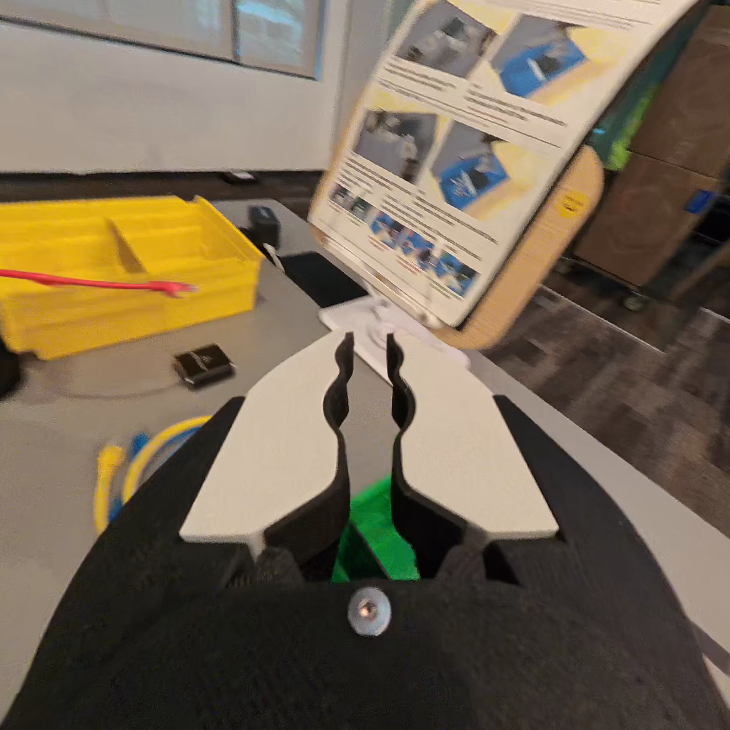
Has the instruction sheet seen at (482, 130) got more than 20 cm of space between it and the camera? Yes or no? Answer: yes
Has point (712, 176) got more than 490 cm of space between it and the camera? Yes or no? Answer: no
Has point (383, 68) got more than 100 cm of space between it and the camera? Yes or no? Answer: no
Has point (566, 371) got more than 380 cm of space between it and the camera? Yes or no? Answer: no
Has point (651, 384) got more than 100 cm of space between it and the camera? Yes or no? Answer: yes
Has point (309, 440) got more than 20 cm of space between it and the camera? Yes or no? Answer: no
